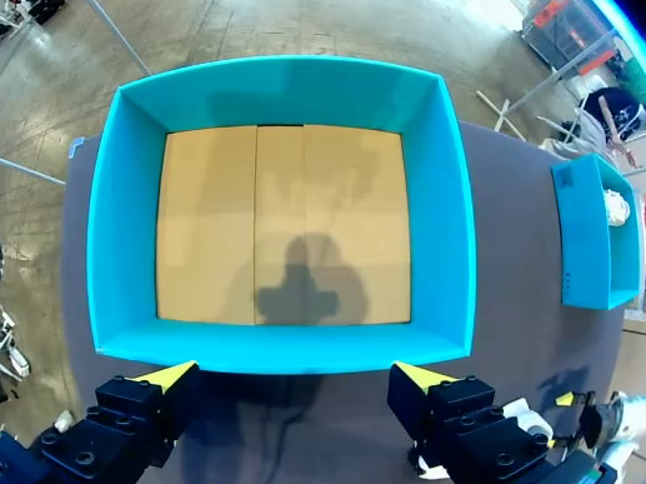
> How much more distant than pixel (141, 405) is pixel (260, 264)? Answer in a sentence.
Along the optical axis, pixel (260, 264) is offset behind pixel (141, 405) by 27.9 cm.
> How much more distant than pixel (106, 282) is pixel (100, 98)? Answer in a sentence.
Along the optical axis, pixel (100, 98) is offset behind pixel (106, 282) by 90.8 cm.
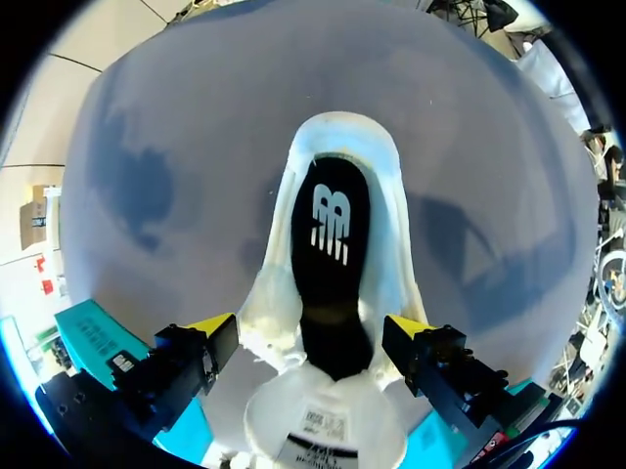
> How much more distant than pixel (335, 242) is pixel (225, 87)? Answer in a sentence.
Along the optical axis, pixel (225, 87) is offset behind pixel (335, 242) by 2.9 cm.
